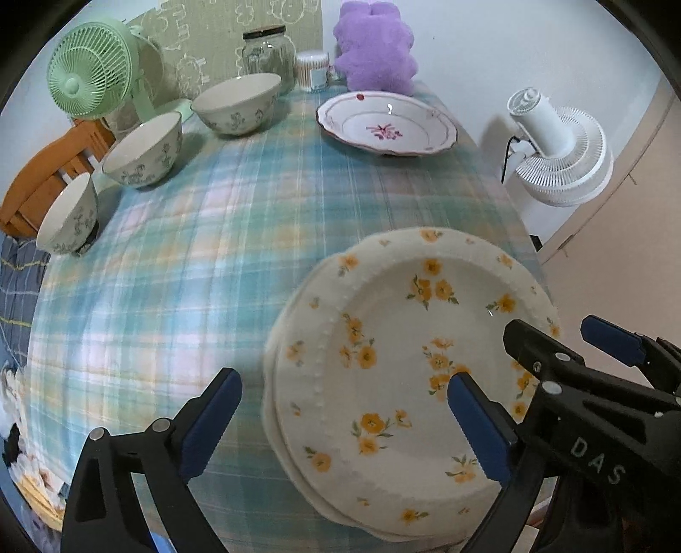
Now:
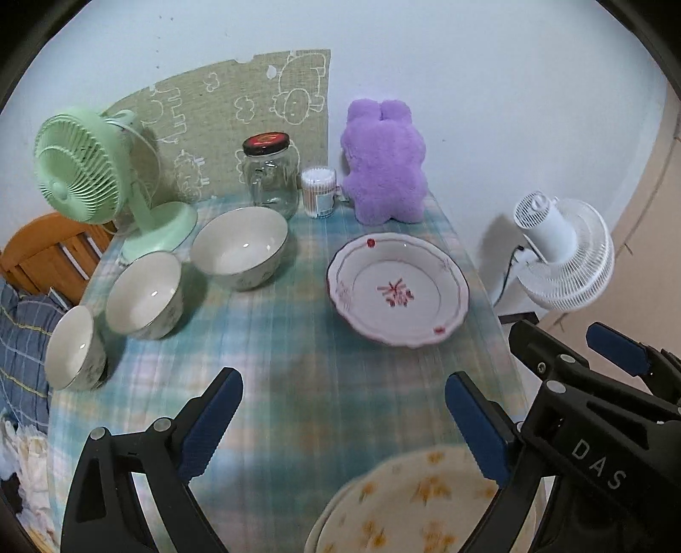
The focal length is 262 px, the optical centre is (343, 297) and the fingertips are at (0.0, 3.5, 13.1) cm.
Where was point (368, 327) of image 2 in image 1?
[355, 140]
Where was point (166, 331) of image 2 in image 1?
[158, 171]
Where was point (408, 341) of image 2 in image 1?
[395, 150]
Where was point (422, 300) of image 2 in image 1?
[410, 137]
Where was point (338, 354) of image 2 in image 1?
[325, 169]
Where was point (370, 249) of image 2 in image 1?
[359, 101]
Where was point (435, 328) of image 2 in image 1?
[424, 148]
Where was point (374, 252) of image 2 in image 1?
[364, 104]
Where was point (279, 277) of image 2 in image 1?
[272, 126]
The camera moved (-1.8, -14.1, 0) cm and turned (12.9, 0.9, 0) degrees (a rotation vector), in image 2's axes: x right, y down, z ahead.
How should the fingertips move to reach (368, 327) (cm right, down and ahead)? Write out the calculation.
In image 1: (355, 140)
Lens distortion: too large to triangulate
Depth ≈ 27.7 cm
Right of the camera = (x - centre x) · depth / focal length = (368 - 343) · 27.7 / 262 = 2.6 cm
Down from the camera = (y - centre y) · depth / focal length = (327 - 297) · 27.7 / 262 = 3.2 cm
From the fingertips = (right, down, depth) - fingertips = (2.6, 3.2, 27.7) - (0.0, 3.5, 13.1) = (2.6, -0.3, 14.6) cm
Would closing now pinch that exact spot? no
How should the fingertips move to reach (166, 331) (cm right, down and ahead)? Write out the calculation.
In image 1: (158, 171)
Lens distortion: too large to triangulate
Depth ≈ 25.7 cm
Right of the camera ≈ -21.0 cm
Down from the camera ≈ 4.0 cm
From the fingertips = (right, down, depth) - fingertips = (-21.0, 4.0, 25.7) - (0.0, 3.5, 13.1) = (-21.0, 0.5, 12.6) cm
Would closing now pinch that exact spot? no
